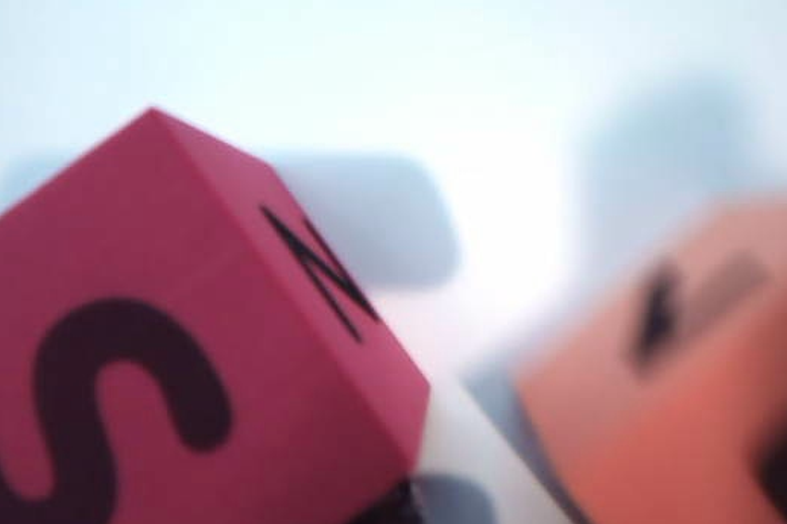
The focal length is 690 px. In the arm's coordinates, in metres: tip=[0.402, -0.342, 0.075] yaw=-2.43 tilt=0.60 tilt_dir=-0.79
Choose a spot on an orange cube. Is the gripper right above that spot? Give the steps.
Orange cube: at (739, 383)
Spot straight below the gripper: (402, 443)
Error right in the picture ≈ 0.042 m
Error up in the picture ≈ 0.019 m
Picture right, in the arm's axes = (cos(yaw), sin(yaw)) = (cos(-2.43), sin(-2.43)) = (-0.757, -0.653)
Picture up, in the arm's axes = (-sin(yaw), cos(yaw)) = (0.653, -0.757)
Move = error right × picture right + error up × picture up = 0.042 × (-0.757, -0.653) + 0.019 × (0.653, -0.757) = (-0.019, -0.042) m
New position = tip + move = (0.402, -0.342) + (-0.019, -0.042) = (0.383, -0.384) m
Distance to move = √((-0.019)² + (-0.042)²) = 0.046 m
Lined up (within 0.02 m)? 0.046 ≥ 0.02, so no
